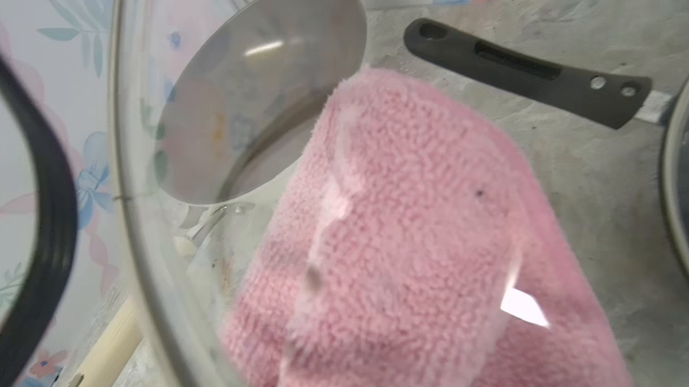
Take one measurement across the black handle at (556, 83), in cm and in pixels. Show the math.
Actual size ≈ 16.9 cm
Opposite edges: (404, 42), (641, 106)
Size in the image = √((641 − 404)² + (106 − 42)²) = 245 px
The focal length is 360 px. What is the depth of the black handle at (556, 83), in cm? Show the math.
Distance = focal length × actual size ÷ size in the image = 360 × 16.9 ÷ 245 = 24.8 cm
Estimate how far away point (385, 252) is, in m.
0.074
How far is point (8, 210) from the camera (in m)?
0.485
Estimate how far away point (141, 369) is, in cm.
45.4
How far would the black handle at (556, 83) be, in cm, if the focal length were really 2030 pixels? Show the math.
Distance = focal length × actual size ÷ size in the image = 2030 × 16.9 ÷ 245 = 140.0 cm
